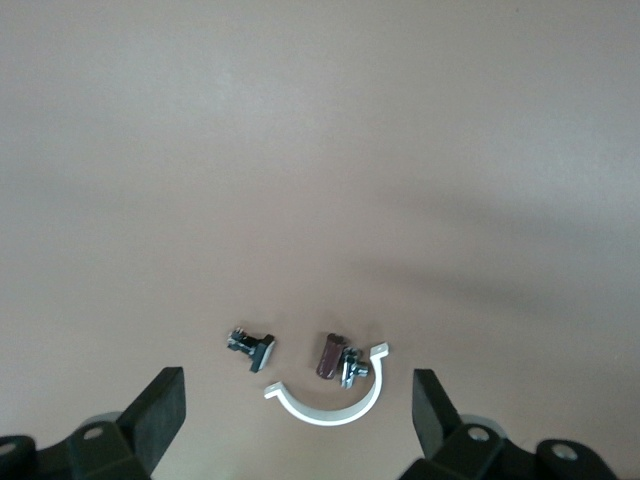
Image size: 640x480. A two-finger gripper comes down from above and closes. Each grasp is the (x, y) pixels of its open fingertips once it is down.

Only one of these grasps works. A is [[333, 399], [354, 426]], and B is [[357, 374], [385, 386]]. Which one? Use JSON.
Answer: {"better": "A", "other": "off_balance"}

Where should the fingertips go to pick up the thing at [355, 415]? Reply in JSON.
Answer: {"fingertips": [[348, 392], [360, 423]]}

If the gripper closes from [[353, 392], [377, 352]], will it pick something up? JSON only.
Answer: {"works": false, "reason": "blocked"}

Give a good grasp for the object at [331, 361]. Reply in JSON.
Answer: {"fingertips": [[319, 343], [364, 381]]}

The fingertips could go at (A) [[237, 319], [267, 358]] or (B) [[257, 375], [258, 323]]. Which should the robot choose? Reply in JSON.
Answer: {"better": "B", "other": "finger_hits_object"}

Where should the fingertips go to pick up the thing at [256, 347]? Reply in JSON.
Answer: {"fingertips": [[247, 367], [252, 332]]}

